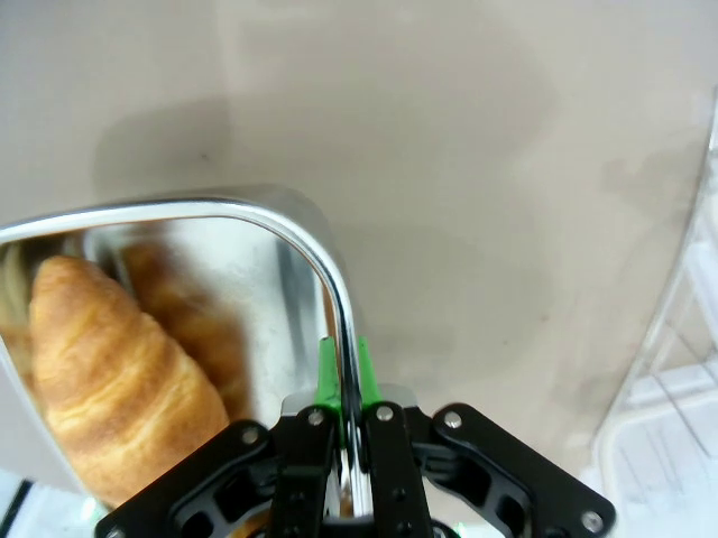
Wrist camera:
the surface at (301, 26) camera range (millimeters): 140
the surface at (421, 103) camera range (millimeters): 157
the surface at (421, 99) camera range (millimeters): 156
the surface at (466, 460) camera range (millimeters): 95
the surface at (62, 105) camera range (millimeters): 151
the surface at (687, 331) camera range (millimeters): 224
